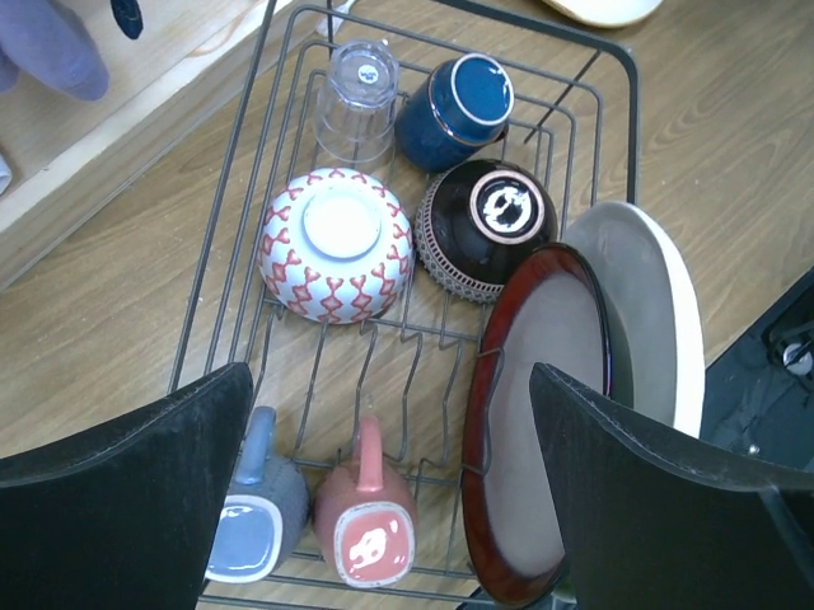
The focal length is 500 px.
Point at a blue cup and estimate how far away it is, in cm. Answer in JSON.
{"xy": [452, 112], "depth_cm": 33.0}
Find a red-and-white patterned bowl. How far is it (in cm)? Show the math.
Pixel: (338, 248)
Endpoints: (335, 168), (335, 322)
Size in the image = 322 - 168 = 154 px
Actual size ≈ 10.7 cm
Depth = focal length * actual size / size in the image = 500 * 10.7 / 154 = 34.7 cm
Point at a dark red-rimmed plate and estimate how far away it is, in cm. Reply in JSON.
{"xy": [511, 420], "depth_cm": 33.8}
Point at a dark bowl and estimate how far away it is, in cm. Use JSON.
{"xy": [491, 229], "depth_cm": 33.6}
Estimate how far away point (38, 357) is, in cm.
34.8
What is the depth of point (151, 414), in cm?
10.1
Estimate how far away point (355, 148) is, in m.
0.374
